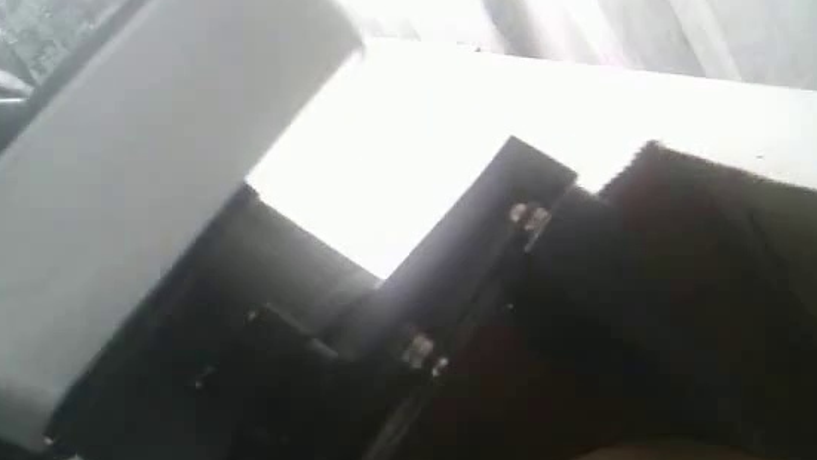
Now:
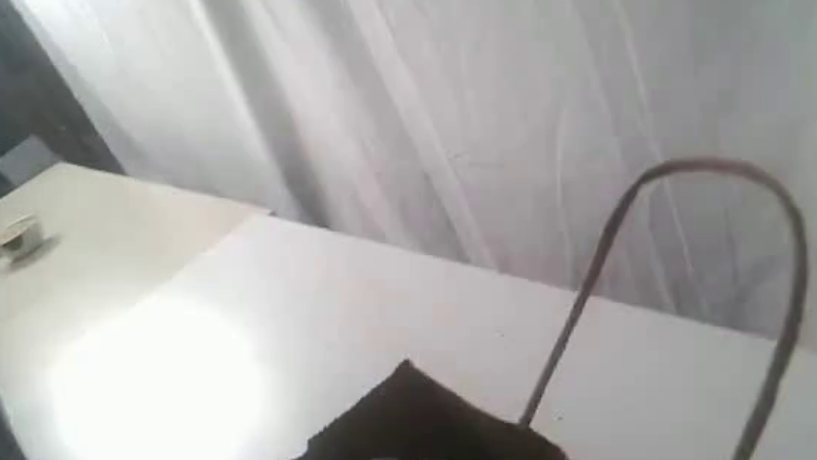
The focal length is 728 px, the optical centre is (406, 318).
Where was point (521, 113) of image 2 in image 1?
out of view
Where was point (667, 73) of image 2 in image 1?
out of view
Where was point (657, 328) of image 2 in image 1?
out of view
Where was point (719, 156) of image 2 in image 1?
out of view
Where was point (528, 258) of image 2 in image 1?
[788, 65]
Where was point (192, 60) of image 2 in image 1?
out of view
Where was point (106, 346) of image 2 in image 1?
[317, 201]
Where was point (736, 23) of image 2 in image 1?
out of view
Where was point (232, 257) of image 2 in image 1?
[434, 101]
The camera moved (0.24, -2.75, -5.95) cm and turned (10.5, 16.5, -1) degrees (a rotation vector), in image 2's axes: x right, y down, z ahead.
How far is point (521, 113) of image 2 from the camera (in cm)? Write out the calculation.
In image 1: out of view, so can't triangulate
Depth: about 75.1 cm
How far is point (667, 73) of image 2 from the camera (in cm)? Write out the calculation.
In image 1: out of view, so can't triangulate
Depth: about 59.4 cm
